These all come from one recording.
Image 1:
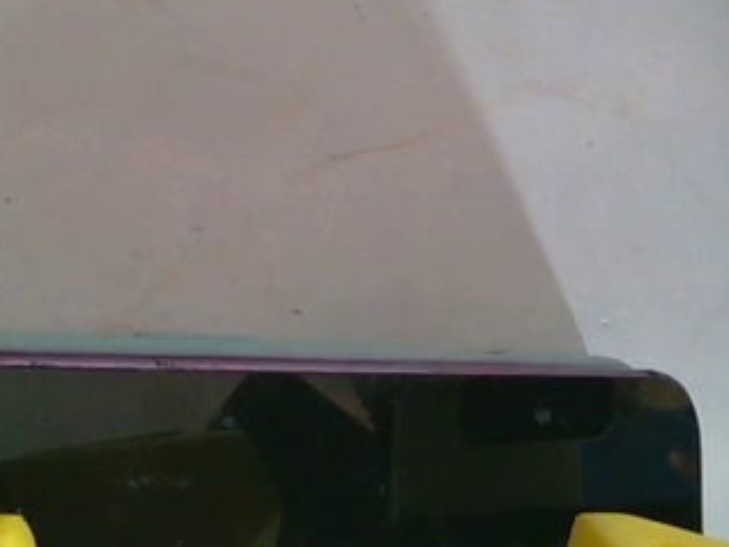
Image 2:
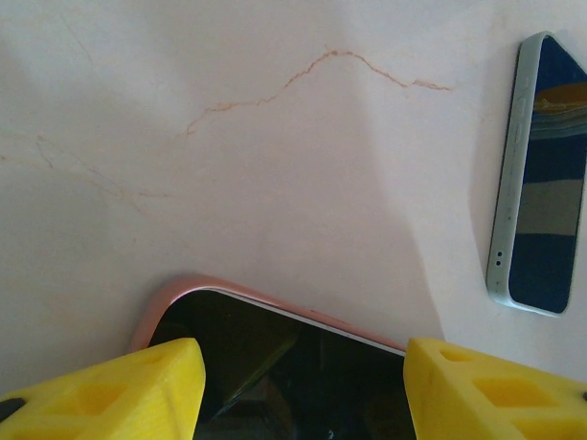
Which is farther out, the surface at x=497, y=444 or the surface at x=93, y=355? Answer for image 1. surface at x=497, y=444
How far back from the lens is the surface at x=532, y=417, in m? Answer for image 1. 0.160
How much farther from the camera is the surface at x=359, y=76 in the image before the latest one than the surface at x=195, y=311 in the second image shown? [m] 0.045
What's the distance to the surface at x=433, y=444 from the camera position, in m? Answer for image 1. 0.146
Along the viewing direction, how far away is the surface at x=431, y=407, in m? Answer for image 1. 0.145
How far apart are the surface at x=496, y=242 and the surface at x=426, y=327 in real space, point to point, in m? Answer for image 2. 0.061
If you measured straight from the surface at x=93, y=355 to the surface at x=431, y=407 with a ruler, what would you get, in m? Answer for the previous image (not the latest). 0.056
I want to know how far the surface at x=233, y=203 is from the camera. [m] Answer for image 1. 0.128
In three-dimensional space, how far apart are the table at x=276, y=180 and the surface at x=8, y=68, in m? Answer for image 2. 0.073
